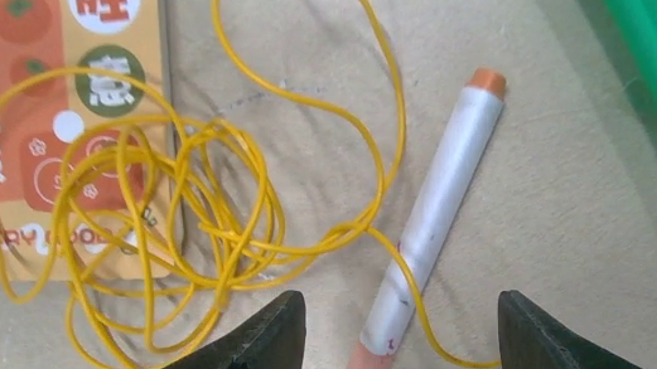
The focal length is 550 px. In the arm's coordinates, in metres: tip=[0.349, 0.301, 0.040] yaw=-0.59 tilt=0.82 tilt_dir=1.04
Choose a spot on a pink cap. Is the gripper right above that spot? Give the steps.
Pink cap: at (367, 367)
Where the gripper would land: (405, 287)
Error right in the picture: about -0.012 m
Error up in the picture: about -0.025 m
Picture right, in the arm's axes = (cos(yaw), sin(yaw)) = (cos(-0.59), sin(-0.59)) = (0.831, -0.556)
Picture up, in the arm's axes = (-sin(yaw), cos(yaw)) = (0.556, 0.831)
Move = error right * picture right + error up * picture up = -0.012 * (0.831, -0.556) + (-0.025) * (0.556, 0.831) = (-0.024, -0.014) m
Target = tip + move = (0.349, 0.301) + (-0.024, -0.014) = (0.325, 0.287) m
Length of the move = sqrt((-0.024)^2 + (-0.014)^2) = 0.028 m
Lined up (within 0.02 m)? 0.028 >= 0.02, so no
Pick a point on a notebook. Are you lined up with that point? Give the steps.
Notebook: at (15, 8)
Where the gripper would land: (405, 287)
Error right in the picture: about -0.119 m
Error up in the picture: about 0.086 m
Picture right, in the arm's axes = (cos(yaw), sin(yaw)) = (cos(-0.59), sin(-0.59)) = (0.831, -0.556)
Picture up, in the arm's axes = (-sin(yaw), cos(yaw)) = (0.556, 0.831)
Move = error right * picture right + error up * picture up = -0.119 * (0.831, -0.556) + 0.086 * (0.556, 0.831) = (-0.051, 0.138) m
Target = tip + move = (0.349, 0.301) + (-0.051, 0.138) = (0.298, 0.439) m
Length of the move = sqrt((-0.051)^2 + 0.138^2) = 0.147 m
Lined up (within 0.02 m)? 0.147 >= 0.02, so no
